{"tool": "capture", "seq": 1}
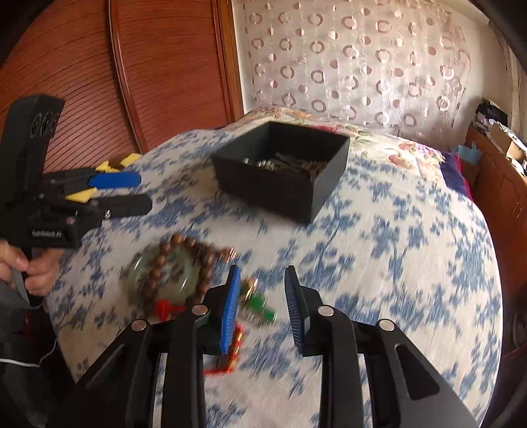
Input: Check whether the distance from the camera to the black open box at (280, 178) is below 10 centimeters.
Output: No.
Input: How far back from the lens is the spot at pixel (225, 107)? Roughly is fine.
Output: 123 centimeters.
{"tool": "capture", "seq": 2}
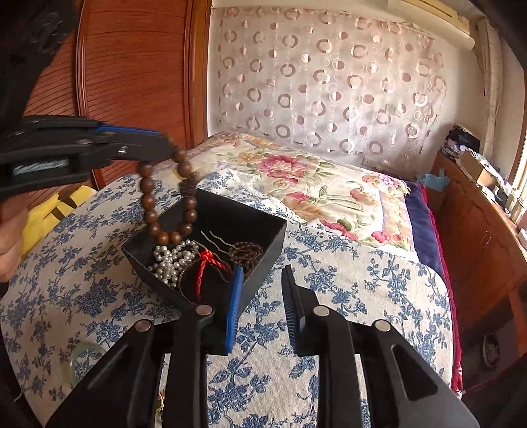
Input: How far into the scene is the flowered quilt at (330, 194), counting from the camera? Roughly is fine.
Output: 92 centimeters.
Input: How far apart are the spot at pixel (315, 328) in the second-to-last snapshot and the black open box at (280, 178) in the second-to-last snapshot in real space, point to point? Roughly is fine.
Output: 14 centimeters.
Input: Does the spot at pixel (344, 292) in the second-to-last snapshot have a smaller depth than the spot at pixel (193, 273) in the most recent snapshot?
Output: Yes.
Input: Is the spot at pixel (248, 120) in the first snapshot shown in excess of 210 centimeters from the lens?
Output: No.
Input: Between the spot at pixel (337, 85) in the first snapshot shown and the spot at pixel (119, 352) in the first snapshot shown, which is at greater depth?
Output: The spot at pixel (337, 85) in the first snapshot shown.
